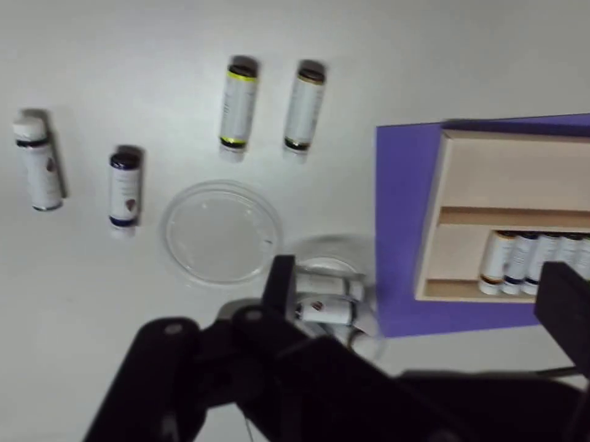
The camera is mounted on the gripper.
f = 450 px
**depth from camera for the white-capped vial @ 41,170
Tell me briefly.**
Depth: 377 mm.

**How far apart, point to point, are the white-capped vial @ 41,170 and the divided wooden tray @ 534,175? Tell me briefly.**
Around 448 mm.

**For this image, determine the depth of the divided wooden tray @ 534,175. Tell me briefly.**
It's about 447 mm away.

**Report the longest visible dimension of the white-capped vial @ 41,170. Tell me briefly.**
Best guess, 80 mm.

